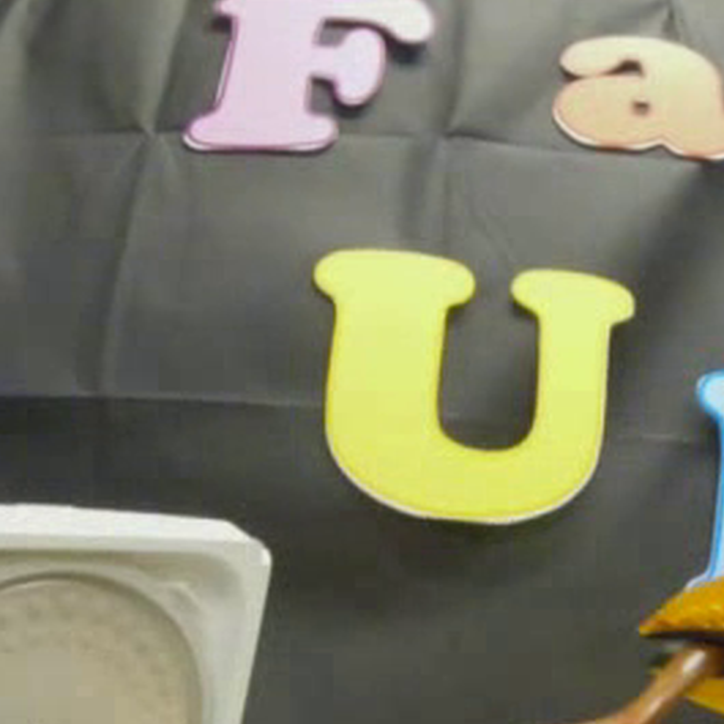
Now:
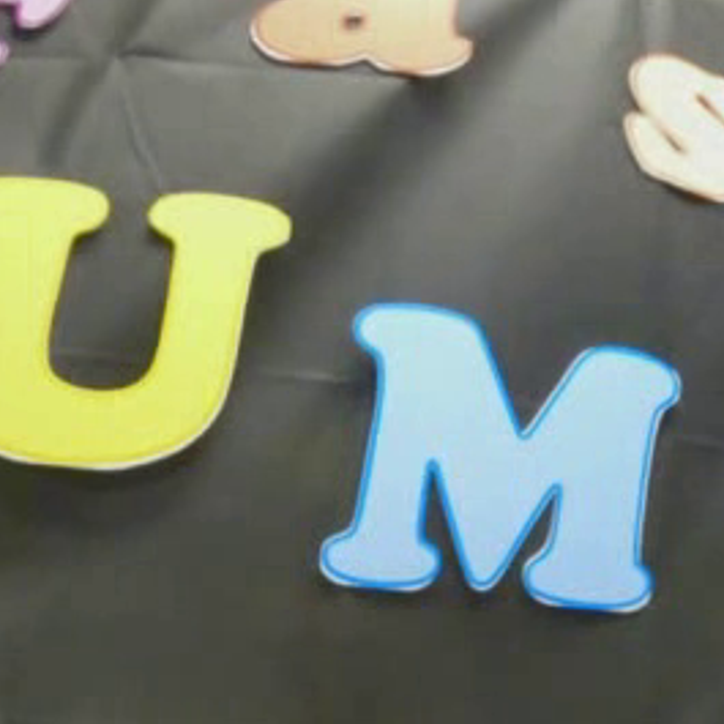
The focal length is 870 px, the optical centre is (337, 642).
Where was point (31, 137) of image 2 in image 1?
[384, 212]
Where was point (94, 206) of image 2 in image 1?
[460, 280]
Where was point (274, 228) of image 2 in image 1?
[621, 303]
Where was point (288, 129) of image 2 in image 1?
[608, 209]
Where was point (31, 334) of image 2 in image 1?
[421, 399]
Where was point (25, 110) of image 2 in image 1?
[371, 185]
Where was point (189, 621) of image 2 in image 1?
[581, 657]
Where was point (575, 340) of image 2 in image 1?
out of view
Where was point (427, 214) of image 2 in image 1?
out of view
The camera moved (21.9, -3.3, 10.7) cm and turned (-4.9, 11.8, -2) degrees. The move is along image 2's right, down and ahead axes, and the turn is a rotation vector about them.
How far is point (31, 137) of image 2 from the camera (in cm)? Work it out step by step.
Same point in image 1: (384, 212)
Lens distortion: too large to triangulate
Depth by eye ~ 73.7 cm
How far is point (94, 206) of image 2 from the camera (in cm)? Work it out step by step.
Same point in image 1: (460, 280)
Lens distortion: too large to triangulate
Depth by eye ~ 75.7 cm
